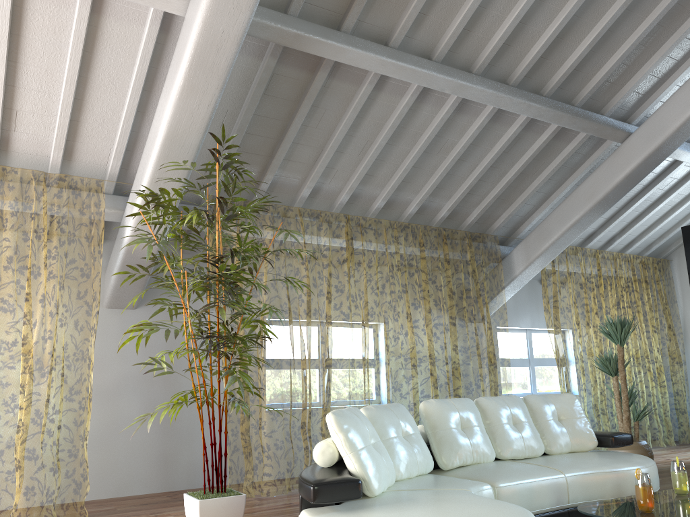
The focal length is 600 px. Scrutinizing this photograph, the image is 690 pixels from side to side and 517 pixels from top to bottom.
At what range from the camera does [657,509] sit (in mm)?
2731

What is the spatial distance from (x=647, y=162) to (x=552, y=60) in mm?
1497

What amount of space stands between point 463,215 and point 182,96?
3.79m

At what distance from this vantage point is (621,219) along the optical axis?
25.3ft

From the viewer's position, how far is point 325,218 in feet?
36.1

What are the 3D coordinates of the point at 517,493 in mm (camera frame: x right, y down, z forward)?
(941, 1287, 3267)

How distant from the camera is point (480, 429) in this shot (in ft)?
12.6

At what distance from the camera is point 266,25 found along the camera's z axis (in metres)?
3.94

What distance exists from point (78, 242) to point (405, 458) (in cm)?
938

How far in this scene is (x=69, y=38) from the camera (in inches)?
155

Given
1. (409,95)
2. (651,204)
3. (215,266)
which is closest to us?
(215,266)

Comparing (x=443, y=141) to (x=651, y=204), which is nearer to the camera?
(x=443, y=141)

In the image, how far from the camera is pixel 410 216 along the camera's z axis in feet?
20.9

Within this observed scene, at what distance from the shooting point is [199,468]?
18.4ft

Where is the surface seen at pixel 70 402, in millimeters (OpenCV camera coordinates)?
(-4742, 2484, 10319)

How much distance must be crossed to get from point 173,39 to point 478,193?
3615 millimetres

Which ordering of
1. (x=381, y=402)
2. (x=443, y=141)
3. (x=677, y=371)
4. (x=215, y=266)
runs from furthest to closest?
(x=677, y=371) > (x=381, y=402) > (x=443, y=141) > (x=215, y=266)

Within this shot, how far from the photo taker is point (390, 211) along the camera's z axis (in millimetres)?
6321

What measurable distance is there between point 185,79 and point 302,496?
2.57m

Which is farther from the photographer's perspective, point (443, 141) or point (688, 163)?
point (688, 163)

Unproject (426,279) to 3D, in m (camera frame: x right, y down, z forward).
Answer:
(2.15, 0.56, 15.68)

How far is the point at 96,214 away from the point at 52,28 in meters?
7.54

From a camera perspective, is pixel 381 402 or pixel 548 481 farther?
pixel 381 402
